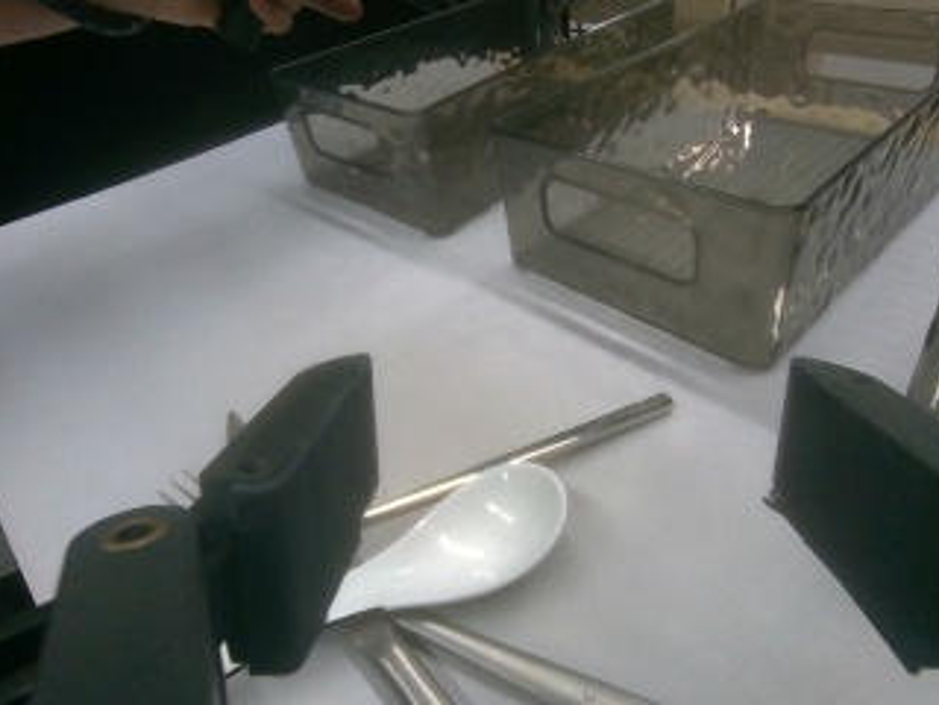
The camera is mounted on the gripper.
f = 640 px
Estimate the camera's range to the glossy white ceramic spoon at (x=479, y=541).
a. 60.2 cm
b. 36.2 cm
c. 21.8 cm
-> c. 21.8 cm
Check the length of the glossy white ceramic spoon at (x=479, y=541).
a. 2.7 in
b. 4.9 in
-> a. 2.7 in
